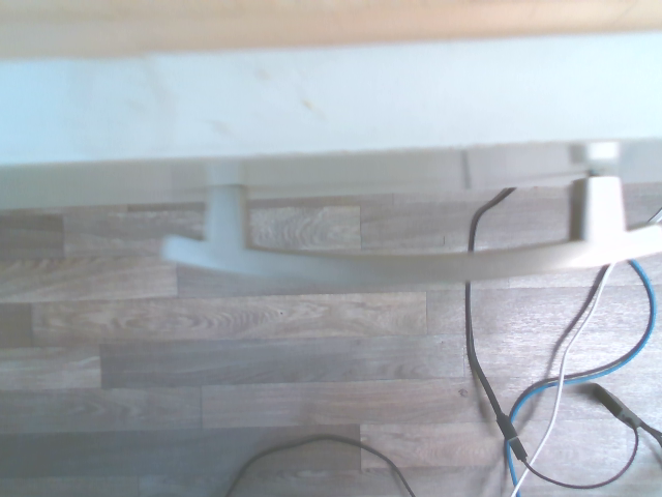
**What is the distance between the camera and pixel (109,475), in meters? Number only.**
0.952

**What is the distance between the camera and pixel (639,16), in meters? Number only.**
0.127

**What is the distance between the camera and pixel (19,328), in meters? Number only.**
0.949

